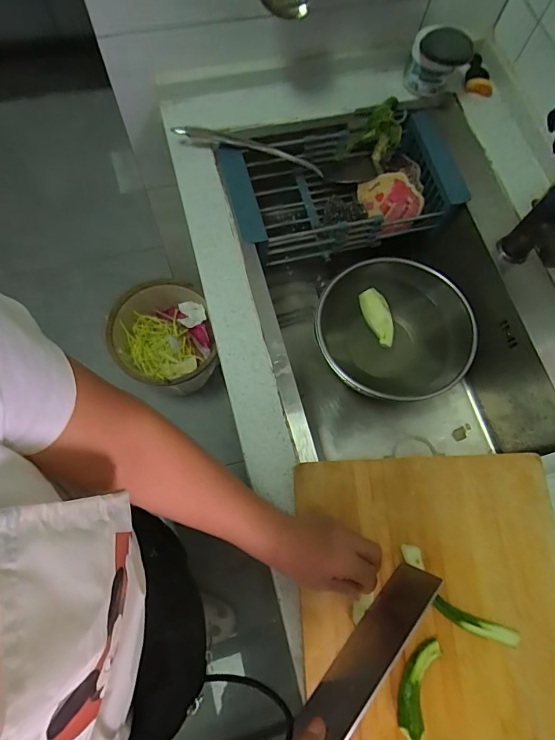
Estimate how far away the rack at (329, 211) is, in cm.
73.7
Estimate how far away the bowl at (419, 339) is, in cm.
72.8
